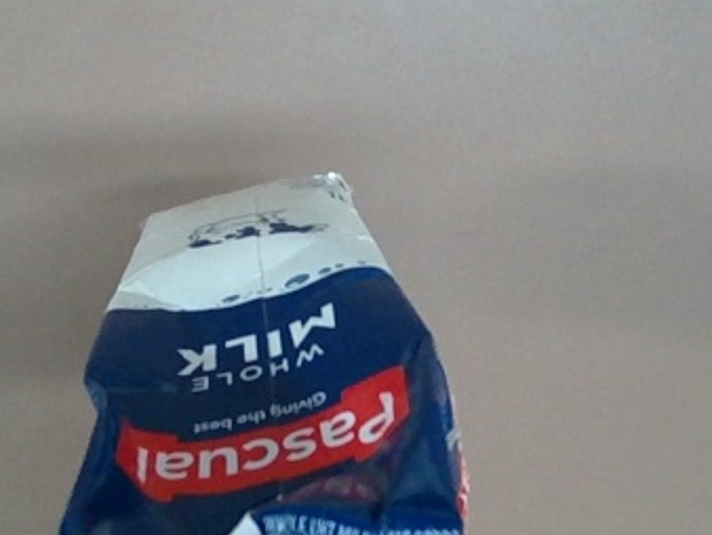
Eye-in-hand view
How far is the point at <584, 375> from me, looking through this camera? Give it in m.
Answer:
0.514
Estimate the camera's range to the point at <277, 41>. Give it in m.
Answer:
0.453
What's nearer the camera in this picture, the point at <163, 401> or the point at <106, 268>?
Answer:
point at <163, 401>
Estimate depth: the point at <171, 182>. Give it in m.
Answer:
0.471
